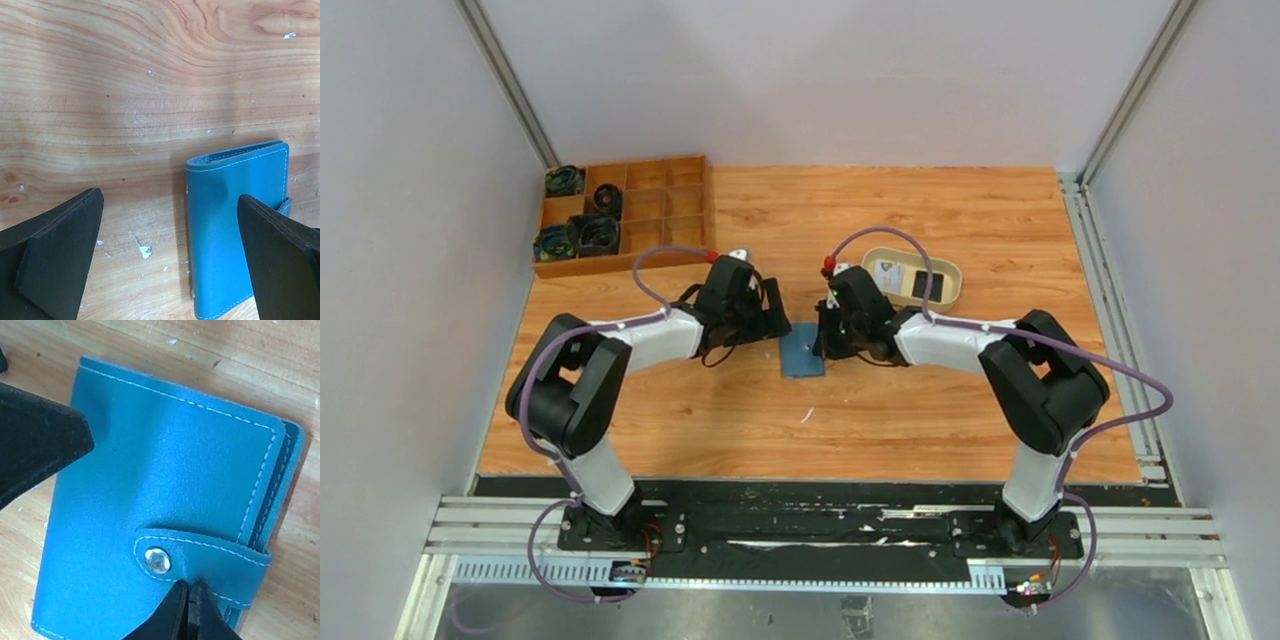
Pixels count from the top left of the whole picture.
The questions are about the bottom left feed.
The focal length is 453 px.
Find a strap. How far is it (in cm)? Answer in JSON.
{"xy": [215, 554], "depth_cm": 14.9}
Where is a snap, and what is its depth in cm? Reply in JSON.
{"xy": [157, 561], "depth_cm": 15.6}
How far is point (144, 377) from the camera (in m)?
0.145
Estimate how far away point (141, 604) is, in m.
0.163
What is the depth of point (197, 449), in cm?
14.5
